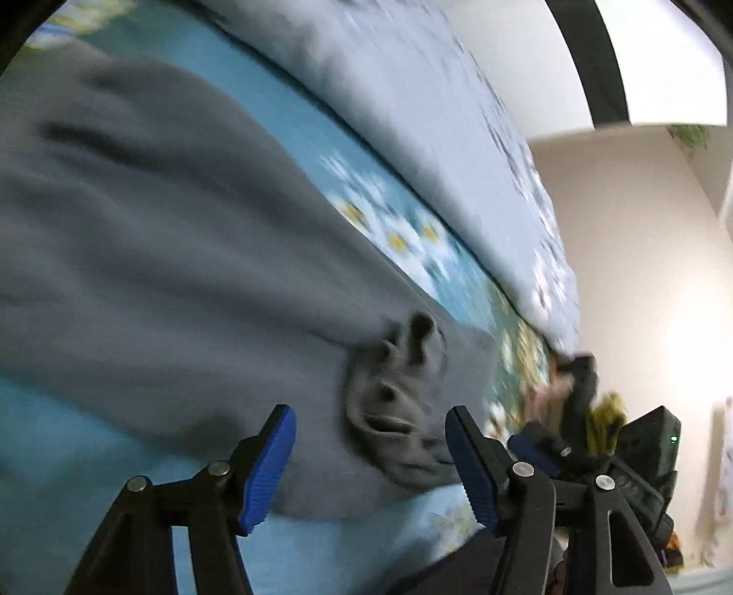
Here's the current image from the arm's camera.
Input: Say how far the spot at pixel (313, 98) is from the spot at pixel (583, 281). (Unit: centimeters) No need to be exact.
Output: Close to 247cm.
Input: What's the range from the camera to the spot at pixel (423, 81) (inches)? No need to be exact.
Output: The spot at pixel (423, 81) sits about 14in away.
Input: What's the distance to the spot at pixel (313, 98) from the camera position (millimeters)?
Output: The spot at pixel (313, 98) sits about 243mm away.
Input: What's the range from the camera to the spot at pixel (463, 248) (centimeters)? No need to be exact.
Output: Roughly 43cm from the viewpoint.
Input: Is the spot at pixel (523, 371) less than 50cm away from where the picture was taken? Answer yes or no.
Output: No.
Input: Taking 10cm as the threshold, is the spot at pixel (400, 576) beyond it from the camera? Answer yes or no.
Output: Yes.
